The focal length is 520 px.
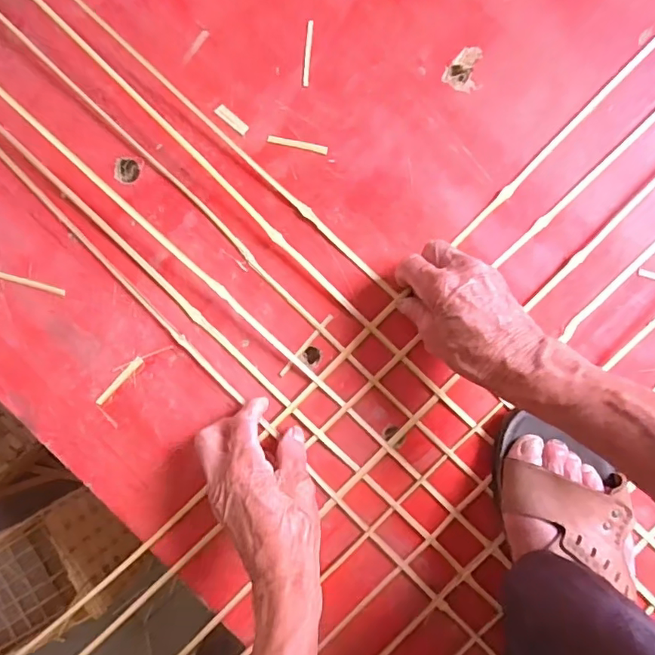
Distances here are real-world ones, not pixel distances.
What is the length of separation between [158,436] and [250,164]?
25.0 centimetres

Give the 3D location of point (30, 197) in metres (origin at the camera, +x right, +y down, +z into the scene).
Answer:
(-0.258, -0.113, 0.449)

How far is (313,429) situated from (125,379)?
17.1 cm

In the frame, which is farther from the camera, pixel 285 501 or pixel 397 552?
pixel 397 552

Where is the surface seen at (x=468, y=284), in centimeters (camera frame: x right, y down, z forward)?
(9.9, -3.0, 36.1)

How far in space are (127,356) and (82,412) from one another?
6.4 cm

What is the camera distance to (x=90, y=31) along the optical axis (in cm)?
43.3

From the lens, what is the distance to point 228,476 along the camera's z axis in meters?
0.374

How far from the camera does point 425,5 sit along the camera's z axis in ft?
1.420

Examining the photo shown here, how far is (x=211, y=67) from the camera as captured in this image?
0.444 meters

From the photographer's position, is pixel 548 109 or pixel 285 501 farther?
pixel 548 109

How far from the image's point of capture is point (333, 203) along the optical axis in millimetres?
445

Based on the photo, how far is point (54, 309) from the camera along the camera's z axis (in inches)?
17.91

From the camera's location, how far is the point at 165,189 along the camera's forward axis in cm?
44.6

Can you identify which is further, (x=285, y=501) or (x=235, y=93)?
(x=235, y=93)

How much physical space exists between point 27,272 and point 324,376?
10.96 inches

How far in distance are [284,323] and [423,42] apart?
265 millimetres

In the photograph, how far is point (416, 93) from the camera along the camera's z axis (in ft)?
1.435

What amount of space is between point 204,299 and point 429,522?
0.904 feet

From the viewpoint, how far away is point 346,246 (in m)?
0.445

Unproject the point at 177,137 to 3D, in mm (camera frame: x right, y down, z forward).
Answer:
(-127, -162, 439)
